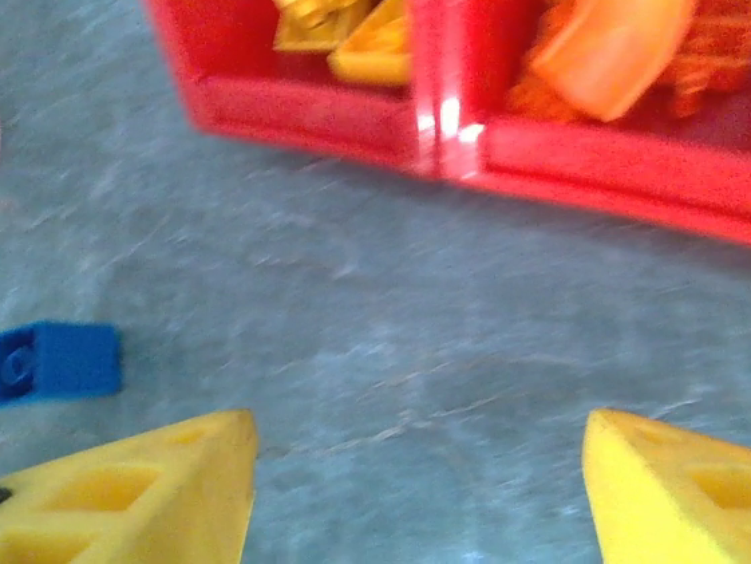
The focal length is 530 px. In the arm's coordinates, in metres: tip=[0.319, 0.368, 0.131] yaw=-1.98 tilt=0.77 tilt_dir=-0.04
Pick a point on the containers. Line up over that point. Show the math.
Containers: at (321, 109)
Spot straight below the gripper: (519, 401)
Error right in the image ≈ -0.062 m
Error up in the image ≈ 0.107 m
Image right, in the arm's axes = (cos(yaw), sin(yaw)) = (cos(-1.98), sin(-1.98)) = (-0.398, -0.917)
Image up, in the arm's axes = (-sin(yaw), cos(yaw)) = (0.917, -0.398)
Move = error right × image right + error up × image up = -0.062 × (-0.398, -0.917) + 0.107 × (0.917, -0.398) = (0.123, 0.014) m
Target = tip + move = (0.319, 0.368) + (0.123, 0.014) = (0.442, 0.382) m
Length of the move = √(0.123² + 0.014²) = 0.124 m
Lined up already (within 0.02 m)? 0.124 ≥ 0.02, so no
